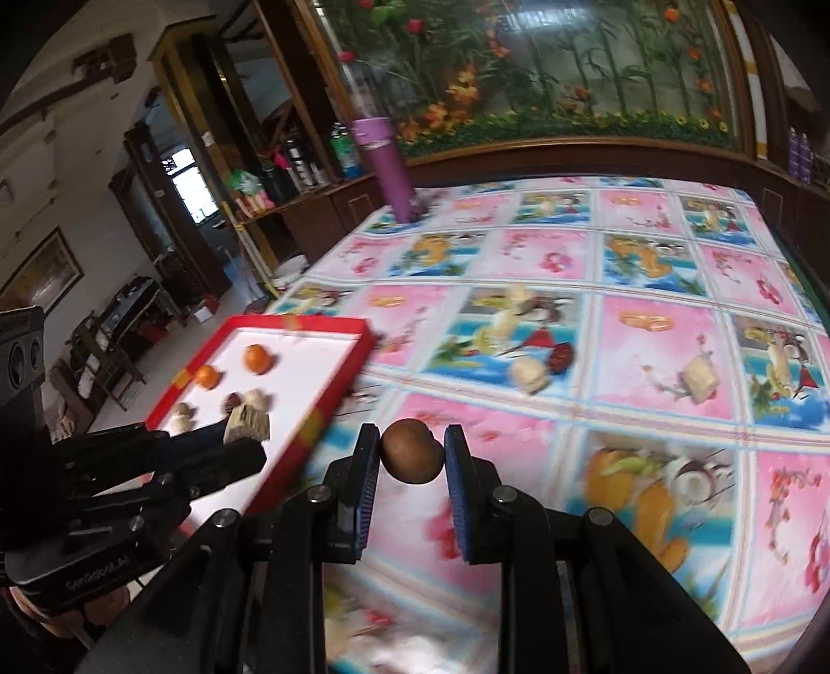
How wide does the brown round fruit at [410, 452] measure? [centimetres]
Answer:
Looks like 2.1 cm.
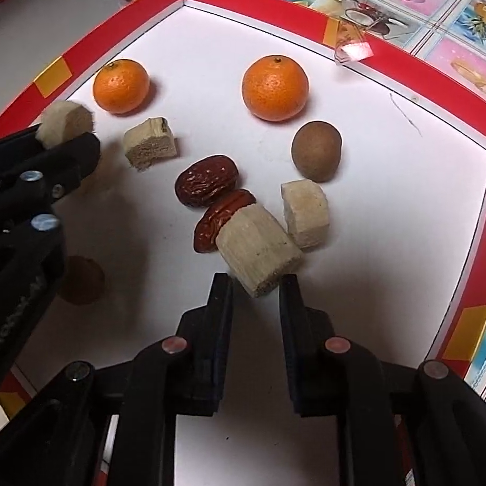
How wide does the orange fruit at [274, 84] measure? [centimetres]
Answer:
Looks like 3.2 cm.
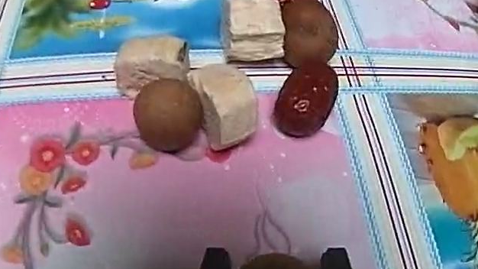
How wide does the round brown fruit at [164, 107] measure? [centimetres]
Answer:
Looks like 2.0 cm.
